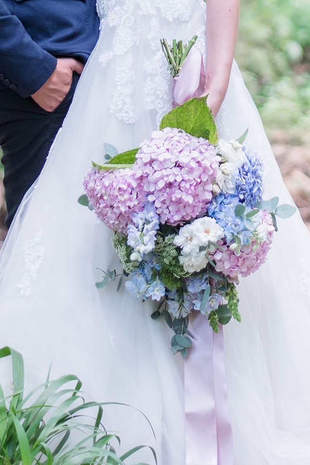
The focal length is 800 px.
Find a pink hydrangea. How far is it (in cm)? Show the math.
Position in the image: (176, 174)
Endpoints: (167, 127), (186, 220)
Span in pixels = √((186 − 167)² + (220 − 127)²) = 95 px
Actual span ≈ 16.6 cm
Depth = focal length × actual span / span in pixels = 800 × 16.6 / 95 = 139.8 cm
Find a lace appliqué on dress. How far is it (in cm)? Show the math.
Position in the image: (31, 262)
Endpoints: (23, 295), (39, 229)
Span in pixels = √((39 − 23)² + (295 − 229)²) = 68 px
Actual span ≈ 13.3 cm
Depth = focal length × actual span / span in pixels = 800 × 13.3 / 68 = 156.5 cm
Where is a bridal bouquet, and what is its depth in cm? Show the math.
Position in the image: (185, 218)
Endpoints: (172, 110), (186, 354)
Span in pixels = √((186 − 172)² + (354 − 110)²) = 244 px
Actual span ≈ 43.7 cm
Depth = focal length × actual span / span in pixels = 800 × 43.7 / 244 = 143.3 cm
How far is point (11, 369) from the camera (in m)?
1.485
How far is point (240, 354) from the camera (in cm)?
157.7
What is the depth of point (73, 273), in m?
1.570
